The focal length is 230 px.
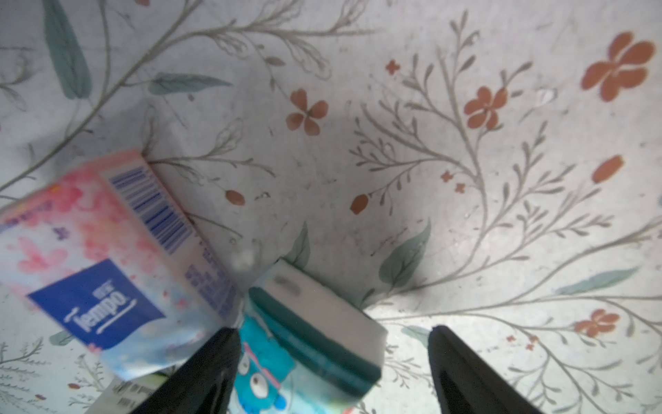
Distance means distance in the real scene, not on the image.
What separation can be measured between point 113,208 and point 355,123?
0.261ft

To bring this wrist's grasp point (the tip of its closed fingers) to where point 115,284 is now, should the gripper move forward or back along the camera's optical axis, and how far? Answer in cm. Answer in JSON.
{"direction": "back", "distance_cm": 2.0}

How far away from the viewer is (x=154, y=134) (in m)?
0.086

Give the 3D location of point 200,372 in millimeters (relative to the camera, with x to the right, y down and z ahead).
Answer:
(-40, 47, 71)

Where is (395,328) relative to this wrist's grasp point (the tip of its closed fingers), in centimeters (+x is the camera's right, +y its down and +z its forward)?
(3.1, 0.4, 1.5)

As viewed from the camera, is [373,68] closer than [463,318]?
Yes

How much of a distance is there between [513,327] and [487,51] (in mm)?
107

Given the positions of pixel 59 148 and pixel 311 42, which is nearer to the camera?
pixel 311 42

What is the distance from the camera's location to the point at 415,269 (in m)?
0.098

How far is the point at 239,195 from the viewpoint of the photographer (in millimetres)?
92

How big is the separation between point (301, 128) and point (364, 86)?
0.081ft

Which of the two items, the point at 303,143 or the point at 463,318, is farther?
the point at 463,318

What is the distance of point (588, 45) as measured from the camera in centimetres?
6.6

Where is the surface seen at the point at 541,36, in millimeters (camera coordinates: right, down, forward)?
(60, -46, 66)

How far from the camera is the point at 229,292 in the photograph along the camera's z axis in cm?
10.1

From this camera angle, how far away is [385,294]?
104 millimetres

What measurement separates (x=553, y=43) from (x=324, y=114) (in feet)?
0.225

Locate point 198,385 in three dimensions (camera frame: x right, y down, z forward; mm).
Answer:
(-39, 49, 68)

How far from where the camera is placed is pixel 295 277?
96 mm

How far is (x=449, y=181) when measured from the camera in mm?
83

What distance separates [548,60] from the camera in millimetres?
68

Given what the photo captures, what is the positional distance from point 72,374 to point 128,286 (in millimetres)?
146

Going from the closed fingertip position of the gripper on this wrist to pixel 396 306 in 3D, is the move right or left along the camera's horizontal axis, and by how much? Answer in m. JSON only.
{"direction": "right", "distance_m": 0.030}

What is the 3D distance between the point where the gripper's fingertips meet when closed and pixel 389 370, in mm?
50

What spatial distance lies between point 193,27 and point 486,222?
0.118 meters
